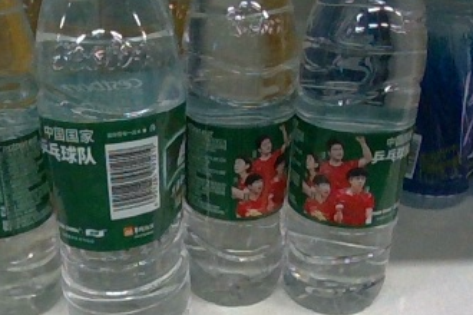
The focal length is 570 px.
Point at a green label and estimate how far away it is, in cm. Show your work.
Pixel: (116, 169)
Edge pixels: (112, 121), (124, 250)
Apparent size = sqrt((124 - 112)**2 + (250 - 121)**2) = 130 px
True size ~ 5.2 cm
Distance from the camera = focal length * true size / apparent size = 570 * 5.2 / 130 = 22.8 cm
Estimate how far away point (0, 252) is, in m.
0.309
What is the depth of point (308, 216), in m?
0.310
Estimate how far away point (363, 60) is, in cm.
27.0
